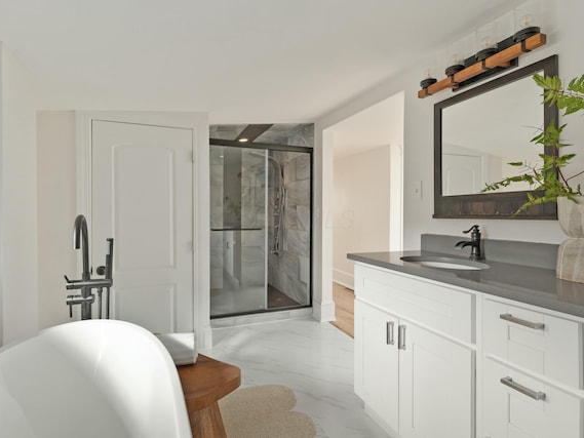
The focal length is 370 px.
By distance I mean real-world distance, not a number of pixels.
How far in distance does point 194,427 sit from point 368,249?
4.46m

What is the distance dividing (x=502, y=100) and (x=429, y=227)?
852mm

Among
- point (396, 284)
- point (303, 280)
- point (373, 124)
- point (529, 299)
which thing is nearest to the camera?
point (529, 299)

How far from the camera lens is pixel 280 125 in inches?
165

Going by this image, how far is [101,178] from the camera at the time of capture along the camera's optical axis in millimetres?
2905

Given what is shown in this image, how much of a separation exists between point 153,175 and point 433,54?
7.39 feet

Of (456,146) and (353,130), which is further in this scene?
(353,130)

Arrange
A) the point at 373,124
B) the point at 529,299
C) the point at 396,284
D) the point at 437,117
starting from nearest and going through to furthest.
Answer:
the point at 529,299
the point at 396,284
the point at 437,117
the point at 373,124

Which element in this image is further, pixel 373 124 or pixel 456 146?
pixel 373 124

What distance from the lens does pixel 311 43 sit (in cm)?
195

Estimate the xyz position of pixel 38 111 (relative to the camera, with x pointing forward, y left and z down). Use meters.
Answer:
(2.78, 1.91, -0.81)

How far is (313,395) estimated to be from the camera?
7.94 ft

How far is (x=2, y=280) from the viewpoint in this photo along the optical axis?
5.62ft

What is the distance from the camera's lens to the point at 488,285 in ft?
4.27

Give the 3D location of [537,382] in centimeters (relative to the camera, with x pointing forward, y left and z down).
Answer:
(115, -75, 50)

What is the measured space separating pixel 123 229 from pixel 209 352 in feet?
4.13

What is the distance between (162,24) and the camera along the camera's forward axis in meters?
1.64

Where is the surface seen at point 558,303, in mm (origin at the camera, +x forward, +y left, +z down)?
(1053, -751, 237)

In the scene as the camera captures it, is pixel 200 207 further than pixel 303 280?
No

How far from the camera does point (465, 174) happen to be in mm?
2088

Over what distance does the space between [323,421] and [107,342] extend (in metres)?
1.30

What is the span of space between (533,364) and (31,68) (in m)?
2.68

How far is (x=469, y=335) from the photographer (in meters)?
1.41
